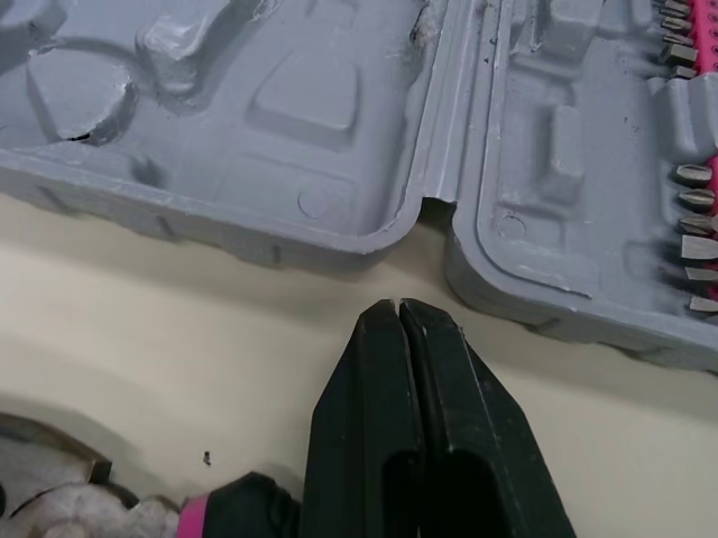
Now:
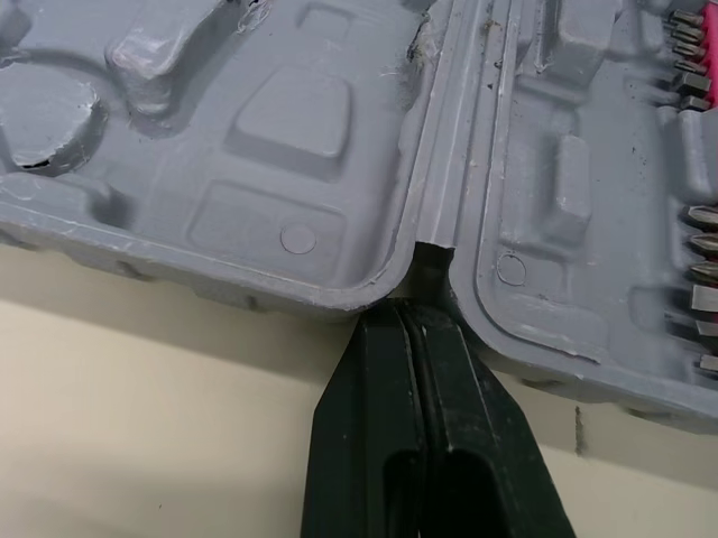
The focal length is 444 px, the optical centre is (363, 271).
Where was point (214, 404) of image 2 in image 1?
hidden
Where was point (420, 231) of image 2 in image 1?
moved
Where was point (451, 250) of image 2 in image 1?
moved
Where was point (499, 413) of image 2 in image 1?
on the gripper
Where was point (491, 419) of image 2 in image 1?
on the gripper
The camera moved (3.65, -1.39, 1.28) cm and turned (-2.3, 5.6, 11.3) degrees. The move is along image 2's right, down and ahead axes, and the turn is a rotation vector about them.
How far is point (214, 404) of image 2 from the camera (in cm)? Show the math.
Same point in image 1: hidden, so can't triangulate
Depth ≈ 9.3 cm
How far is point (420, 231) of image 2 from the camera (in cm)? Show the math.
Same point in image 1: it moved, so can't triangulate
Depth ≈ 8.5 cm
